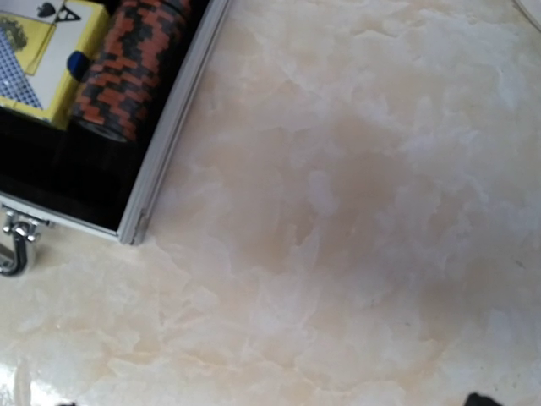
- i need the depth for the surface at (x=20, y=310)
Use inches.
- 8.5 inches
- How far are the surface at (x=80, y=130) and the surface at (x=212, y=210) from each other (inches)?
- 3.2 inches
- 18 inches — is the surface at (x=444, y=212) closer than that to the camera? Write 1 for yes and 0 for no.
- 1
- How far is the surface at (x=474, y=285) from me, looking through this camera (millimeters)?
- 227 millimeters
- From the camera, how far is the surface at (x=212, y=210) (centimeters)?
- 22.8 centimeters
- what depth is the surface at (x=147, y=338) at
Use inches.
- 8.5 inches
